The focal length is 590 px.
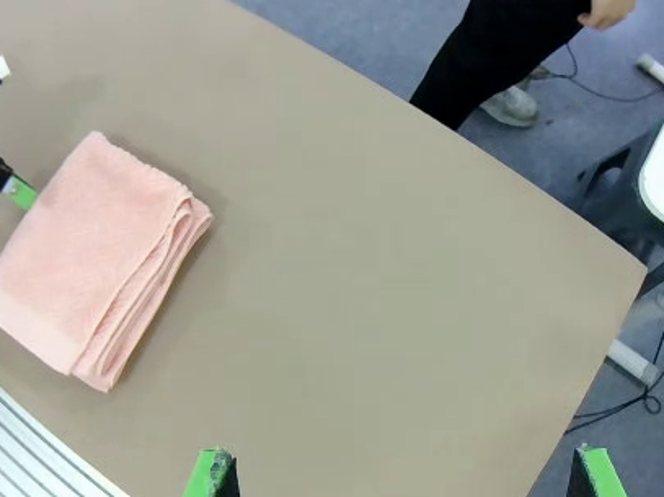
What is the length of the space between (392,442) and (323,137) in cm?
38.4

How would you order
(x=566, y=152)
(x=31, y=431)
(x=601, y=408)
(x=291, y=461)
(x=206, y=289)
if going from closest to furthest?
1. (x=291, y=461)
2. (x=206, y=289)
3. (x=31, y=431)
4. (x=601, y=408)
5. (x=566, y=152)

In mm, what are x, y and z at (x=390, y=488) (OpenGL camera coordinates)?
(64, -272, -630)

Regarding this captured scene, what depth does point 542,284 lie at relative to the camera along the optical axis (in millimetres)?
698

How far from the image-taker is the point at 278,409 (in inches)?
25.69

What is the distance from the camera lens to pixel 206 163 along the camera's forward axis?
73.3 centimetres

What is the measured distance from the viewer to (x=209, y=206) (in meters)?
0.718

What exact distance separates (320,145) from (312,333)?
0.778 feet

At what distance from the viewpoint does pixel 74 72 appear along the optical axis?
772 millimetres

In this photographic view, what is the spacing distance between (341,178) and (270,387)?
26.8cm

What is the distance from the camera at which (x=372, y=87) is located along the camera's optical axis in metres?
0.770

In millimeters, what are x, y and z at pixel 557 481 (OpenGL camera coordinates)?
(632, -653, -1490)

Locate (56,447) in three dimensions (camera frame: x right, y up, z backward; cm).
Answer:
(-41.0, -27.9, -76.7)

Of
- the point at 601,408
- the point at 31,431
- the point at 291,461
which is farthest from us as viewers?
the point at 601,408

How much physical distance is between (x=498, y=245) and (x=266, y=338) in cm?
30.3

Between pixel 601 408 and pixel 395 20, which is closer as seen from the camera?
pixel 601 408

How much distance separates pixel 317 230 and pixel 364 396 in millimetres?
205

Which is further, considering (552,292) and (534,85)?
(534,85)

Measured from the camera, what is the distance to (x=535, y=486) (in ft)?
4.884

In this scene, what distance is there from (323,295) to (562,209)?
329 millimetres

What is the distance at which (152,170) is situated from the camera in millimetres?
664

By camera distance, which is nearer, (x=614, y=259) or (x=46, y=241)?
(x=46, y=241)

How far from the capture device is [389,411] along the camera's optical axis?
2.145 ft
